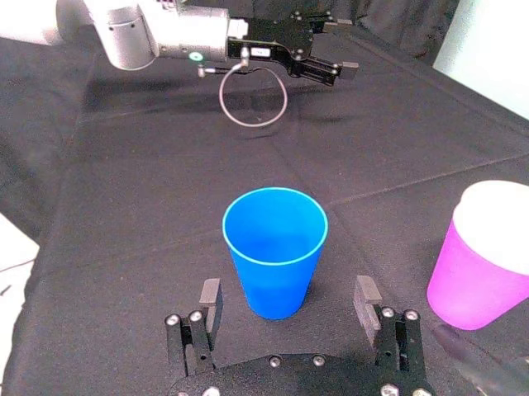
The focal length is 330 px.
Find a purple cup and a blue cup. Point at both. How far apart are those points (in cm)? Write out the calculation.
Purple cup: pixel (478, 285), depth ≈ 19.0 cm
Blue cup: pixel (274, 252), depth ≈ 25.4 cm
Gap across the image ≈ 11.9 cm
Depth gap = 25.4 - 19.0 = 6.4 cm
Straight-line distance = sqrt(gap across the image^2 + depth gap^2) = sqrt(11.9^2 + 6.4^2) = 13.5 cm
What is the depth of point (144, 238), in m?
0.296
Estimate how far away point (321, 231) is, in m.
0.201
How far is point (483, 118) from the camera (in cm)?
45.2
